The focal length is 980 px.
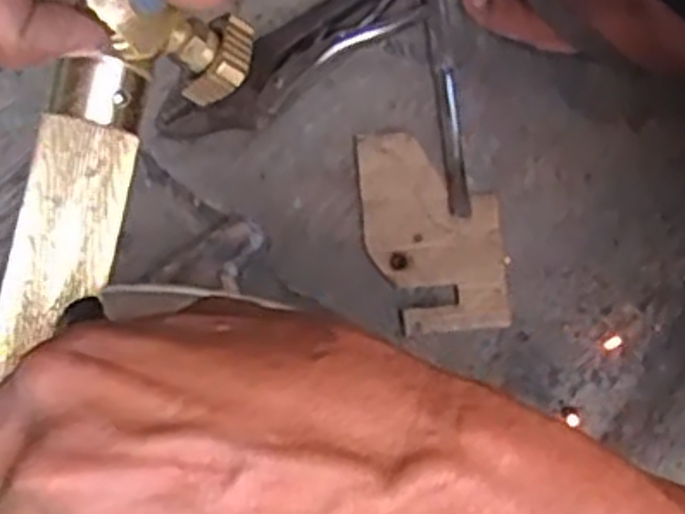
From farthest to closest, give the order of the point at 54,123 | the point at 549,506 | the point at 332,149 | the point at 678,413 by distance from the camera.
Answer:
the point at 332,149 > the point at 678,413 > the point at 54,123 > the point at 549,506

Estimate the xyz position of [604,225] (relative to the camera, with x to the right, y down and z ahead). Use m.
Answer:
(0.181, -0.022, 0.666)

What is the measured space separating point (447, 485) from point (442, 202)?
0.48m

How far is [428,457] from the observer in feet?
0.68

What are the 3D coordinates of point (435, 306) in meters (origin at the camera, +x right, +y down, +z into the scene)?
(0.062, 0.032, 0.640)

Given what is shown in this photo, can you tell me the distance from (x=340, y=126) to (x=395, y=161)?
0.05 m

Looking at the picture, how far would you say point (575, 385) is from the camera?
2.043 feet

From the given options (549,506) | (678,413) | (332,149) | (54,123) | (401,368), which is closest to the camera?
(549,506)

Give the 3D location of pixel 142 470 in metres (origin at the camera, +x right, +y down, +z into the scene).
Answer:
(-0.042, 0.045, 0.206)

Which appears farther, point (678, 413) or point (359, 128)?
point (359, 128)

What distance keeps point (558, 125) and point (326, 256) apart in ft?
0.64

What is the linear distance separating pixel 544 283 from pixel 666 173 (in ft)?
0.41

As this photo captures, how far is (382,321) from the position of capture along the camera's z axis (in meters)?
0.64

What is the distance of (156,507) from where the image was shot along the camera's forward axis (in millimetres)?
205

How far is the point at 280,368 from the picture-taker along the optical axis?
0.22m

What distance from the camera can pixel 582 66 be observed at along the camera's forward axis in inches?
28.25

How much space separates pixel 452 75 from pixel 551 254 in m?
0.15

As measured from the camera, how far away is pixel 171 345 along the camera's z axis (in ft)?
0.72

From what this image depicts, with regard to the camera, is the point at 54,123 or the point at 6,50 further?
the point at 54,123

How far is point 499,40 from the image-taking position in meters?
0.72

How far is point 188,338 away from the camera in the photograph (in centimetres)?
22.4

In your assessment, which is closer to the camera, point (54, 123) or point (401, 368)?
point (401, 368)

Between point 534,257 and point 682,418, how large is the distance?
143mm
